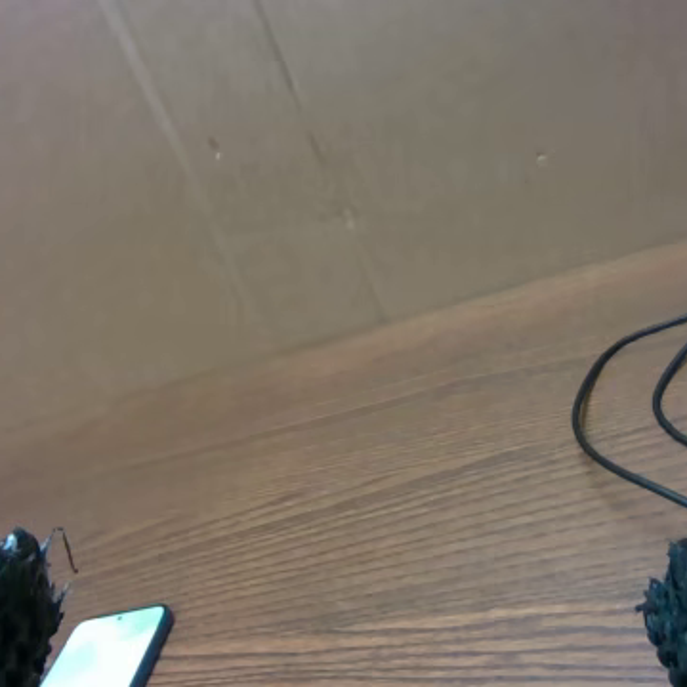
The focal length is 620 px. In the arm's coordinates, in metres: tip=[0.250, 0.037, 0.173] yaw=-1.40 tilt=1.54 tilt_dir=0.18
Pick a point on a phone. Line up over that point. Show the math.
Phone: at (111, 649)
Spot straight below the gripper: below the image
Gap right in the image ~ -0.239 m
Gap up in the image ~ 0.180 m
Image right, in the arm's axes = (cos(yaw), sin(yaw)) = (cos(-1.40), sin(-1.40)) = (0.170, -0.985)
Image up, in the arm's axes = (-sin(yaw), cos(yaw)) = (0.985, 0.170)
Move = gap right * image right + gap up * image up = -0.239 * (0.170, -0.985) + 0.180 * (0.985, 0.170) = (0.137, 0.266) m
Target = tip + move = (0.250, 0.037) + (0.137, 0.266) = (0.387, 0.303) m
Distance to move = sqrt(0.137**2 + 0.266**2) = 0.299 m
Lined up already (within 0.02 m)? 0.299 >= 0.02, so no
